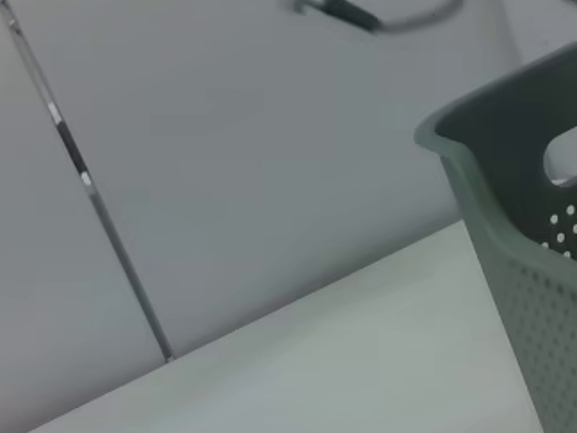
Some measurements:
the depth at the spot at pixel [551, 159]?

95.0 cm.

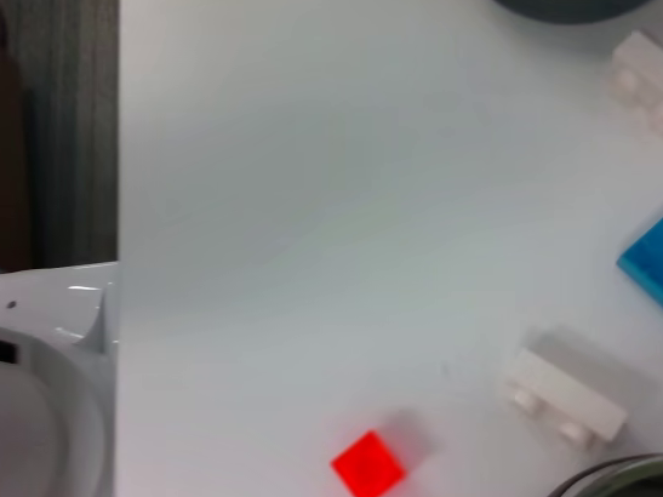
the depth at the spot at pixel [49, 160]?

109.2 cm.

